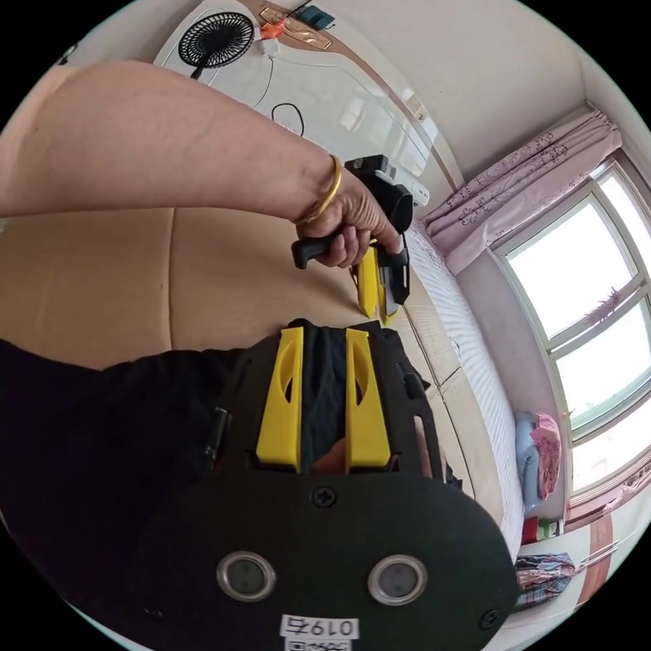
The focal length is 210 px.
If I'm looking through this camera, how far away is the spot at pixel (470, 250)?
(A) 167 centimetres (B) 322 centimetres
A
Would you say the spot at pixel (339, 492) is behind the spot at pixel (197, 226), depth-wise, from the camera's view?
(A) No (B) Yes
A
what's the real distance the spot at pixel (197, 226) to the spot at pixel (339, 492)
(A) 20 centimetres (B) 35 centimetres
B
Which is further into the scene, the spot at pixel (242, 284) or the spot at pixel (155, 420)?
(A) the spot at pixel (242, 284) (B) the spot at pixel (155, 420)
A
